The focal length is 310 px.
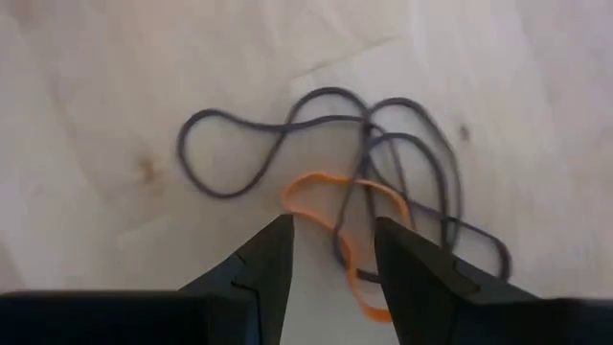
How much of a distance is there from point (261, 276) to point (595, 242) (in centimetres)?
13.6

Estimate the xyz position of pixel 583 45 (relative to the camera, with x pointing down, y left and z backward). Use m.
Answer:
(-0.049, -0.105, -0.117)

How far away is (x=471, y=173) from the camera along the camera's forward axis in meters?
0.122

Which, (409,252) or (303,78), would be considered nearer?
(409,252)

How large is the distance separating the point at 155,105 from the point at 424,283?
0.117m

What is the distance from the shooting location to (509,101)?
0.391ft

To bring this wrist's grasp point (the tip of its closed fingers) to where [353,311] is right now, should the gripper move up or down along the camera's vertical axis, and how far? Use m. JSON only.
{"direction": "down", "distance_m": 0.038}

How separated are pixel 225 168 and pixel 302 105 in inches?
1.57

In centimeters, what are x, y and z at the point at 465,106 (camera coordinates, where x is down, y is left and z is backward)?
(-2.6, -6.2, -12.0)

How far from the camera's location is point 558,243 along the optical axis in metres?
0.122

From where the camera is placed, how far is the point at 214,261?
12.9cm

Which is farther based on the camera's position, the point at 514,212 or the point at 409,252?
the point at 514,212

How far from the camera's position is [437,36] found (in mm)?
119

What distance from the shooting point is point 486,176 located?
0.398ft

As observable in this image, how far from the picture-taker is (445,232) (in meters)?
0.122

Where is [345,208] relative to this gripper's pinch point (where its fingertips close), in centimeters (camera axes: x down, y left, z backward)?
(-0.5, -0.4, -1.4)

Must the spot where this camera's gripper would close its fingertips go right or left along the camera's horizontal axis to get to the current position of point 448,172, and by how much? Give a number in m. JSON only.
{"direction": "right", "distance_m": 0.045}

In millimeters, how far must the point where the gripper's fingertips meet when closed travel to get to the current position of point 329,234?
17

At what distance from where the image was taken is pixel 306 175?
123mm

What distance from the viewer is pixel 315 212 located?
12.5 centimetres

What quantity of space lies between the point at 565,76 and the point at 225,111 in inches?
5.21

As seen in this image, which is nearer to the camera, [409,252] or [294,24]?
[409,252]

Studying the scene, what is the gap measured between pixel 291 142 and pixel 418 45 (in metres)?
0.062

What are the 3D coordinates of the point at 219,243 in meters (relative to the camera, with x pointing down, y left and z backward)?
(0.029, 0.036, -0.128)

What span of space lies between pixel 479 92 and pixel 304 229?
87mm
